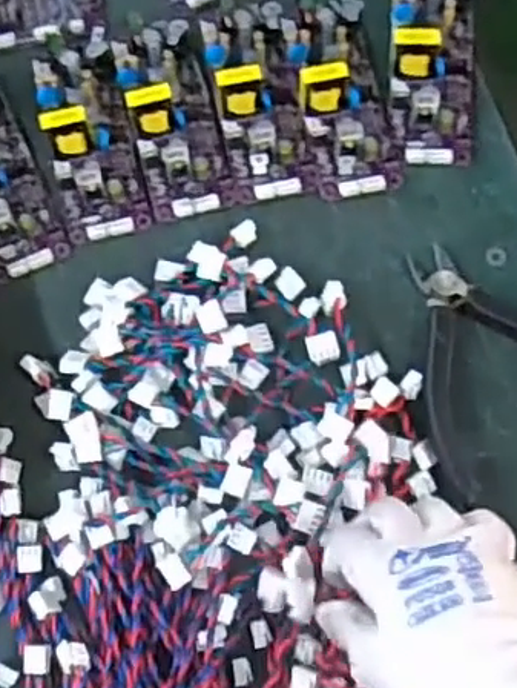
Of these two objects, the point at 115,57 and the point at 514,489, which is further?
the point at 115,57

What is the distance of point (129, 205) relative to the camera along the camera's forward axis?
56.7cm

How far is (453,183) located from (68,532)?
0.320 metres

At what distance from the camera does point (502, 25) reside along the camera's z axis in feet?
2.308

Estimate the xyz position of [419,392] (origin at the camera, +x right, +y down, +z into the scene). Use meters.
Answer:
(0.094, 0.028, 0.518)

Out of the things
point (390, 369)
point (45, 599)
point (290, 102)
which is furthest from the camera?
point (290, 102)

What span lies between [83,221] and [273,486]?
20.7 centimetres

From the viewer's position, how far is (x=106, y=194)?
56.4 centimetres

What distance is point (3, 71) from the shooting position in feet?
1.961

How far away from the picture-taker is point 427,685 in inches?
14.98

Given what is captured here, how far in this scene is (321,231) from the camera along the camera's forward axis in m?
0.561

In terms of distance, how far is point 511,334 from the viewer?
535mm

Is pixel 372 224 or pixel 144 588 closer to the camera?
pixel 144 588

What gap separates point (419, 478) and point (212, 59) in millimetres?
302

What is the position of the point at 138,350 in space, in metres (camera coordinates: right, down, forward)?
(-0.070, 0.004, 0.518)

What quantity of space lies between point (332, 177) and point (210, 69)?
110 mm

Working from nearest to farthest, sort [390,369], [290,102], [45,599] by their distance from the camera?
[45,599] → [390,369] → [290,102]

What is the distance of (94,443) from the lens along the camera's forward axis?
498mm

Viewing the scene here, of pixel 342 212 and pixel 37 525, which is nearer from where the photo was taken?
pixel 37 525

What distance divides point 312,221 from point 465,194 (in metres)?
0.100

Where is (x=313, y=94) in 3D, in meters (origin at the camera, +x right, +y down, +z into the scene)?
(0.035, -0.160, 0.578)

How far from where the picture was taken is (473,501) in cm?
48.9

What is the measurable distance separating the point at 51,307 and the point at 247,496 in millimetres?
177
